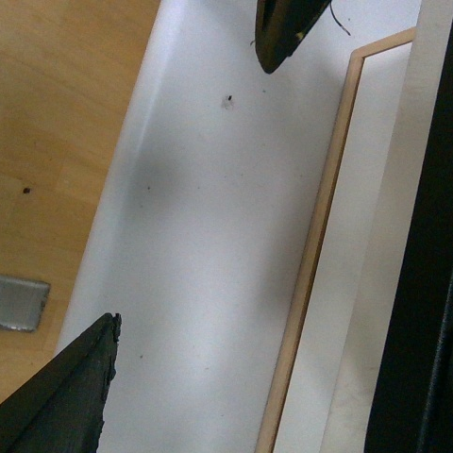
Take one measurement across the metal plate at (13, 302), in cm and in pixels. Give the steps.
Real size ~ 11.1 cm
Endpoints: (9, 330), (18, 278)
Apparent size = sqrt((18 - 9)**2 + (330 - 278)**2) = 53 px
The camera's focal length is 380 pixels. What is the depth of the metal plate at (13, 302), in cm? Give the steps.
Depth = focal length * real size / apparent size = 380 * 11.1 / 53 = 79.6 cm
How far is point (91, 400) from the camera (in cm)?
8.4
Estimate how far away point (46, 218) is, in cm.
84.2
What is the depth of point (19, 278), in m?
0.817
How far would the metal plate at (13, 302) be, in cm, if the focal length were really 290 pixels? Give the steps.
Depth = focal length * real size / apparent size = 290 * 11.1 / 53 = 60.7 cm
